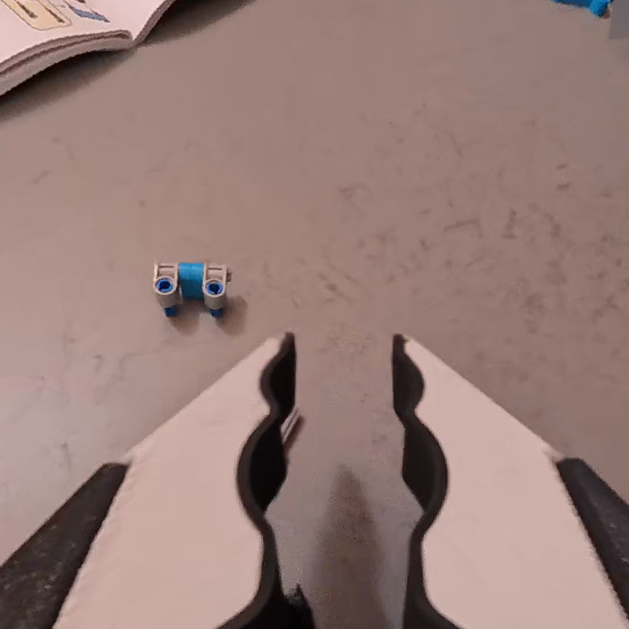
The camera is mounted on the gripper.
<question>Of the spot at pixel (497, 54) and the spot at pixel (568, 511), which sits deeper in the scene?</question>
<answer>spot at pixel (497, 54)</answer>
<question>Of the spot at pixel (495, 234) and the spot at pixel (490, 628), which sits deeper in the scene?</question>
<answer>spot at pixel (495, 234)</answer>
<question>Of the spot at pixel (409, 62) and the spot at pixel (622, 480), which sits deeper in the scene?</question>
<answer>spot at pixel (409, 62)</answer>
<question>what depth is the spot at pixel (437, 389) at
Use cm. Number only.</question>
<answer>11.0</answer>
<question>How far are the spot at pixel (409, 62) and the spot at pixel (622, 480) from each other, in cm? Number only.</question>
<answer>21.7</answer>
<question>What is the distance between the spot at pixel (495, 234) and the spot at pixel (437, 389), measured point to point, in cm? Number only.</question>
<answer>15.6</answer>
